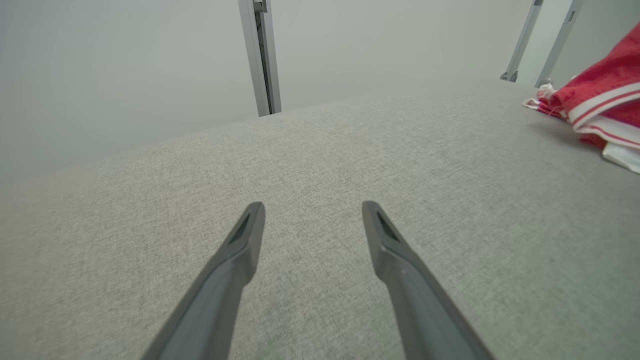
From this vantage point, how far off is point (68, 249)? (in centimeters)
approximately 15.3 cm
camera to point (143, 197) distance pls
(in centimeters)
approximately 19.1 cm
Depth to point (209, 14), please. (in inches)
approximately 17.9 in
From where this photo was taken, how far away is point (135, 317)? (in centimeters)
approximately 11.8 cm
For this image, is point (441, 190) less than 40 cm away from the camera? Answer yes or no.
yes
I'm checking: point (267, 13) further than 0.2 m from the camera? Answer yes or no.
yes
